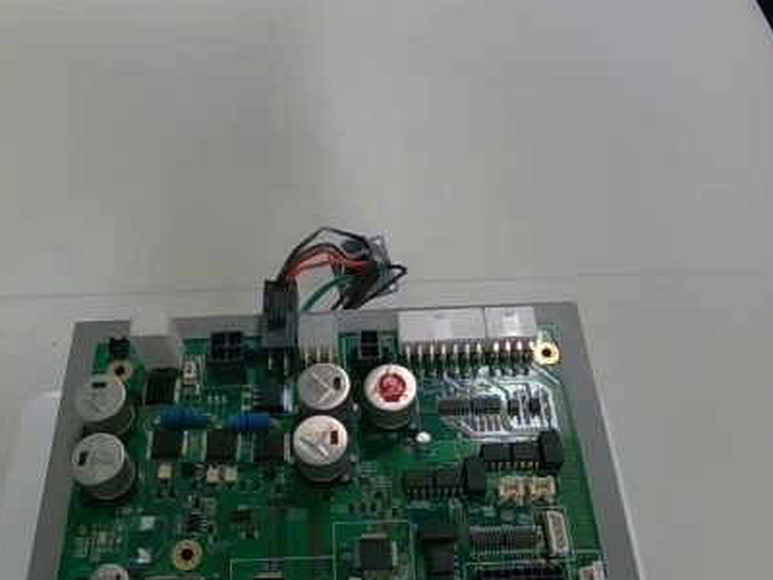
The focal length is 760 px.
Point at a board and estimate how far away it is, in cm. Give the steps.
Position in the image: (468, 567)
Endpoints: (63, 545), (596, 528)
Span in pixels = √((596 - 63)² + (545 - 528)²) = 533 px
True span ≈ 17.1 cm
Depth = focal length × true span / span in pixels = 760 × 17.1 / 533 = 24.4 cm
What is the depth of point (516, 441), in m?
0.256
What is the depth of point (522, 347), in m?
0.275
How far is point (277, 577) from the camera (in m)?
0.237
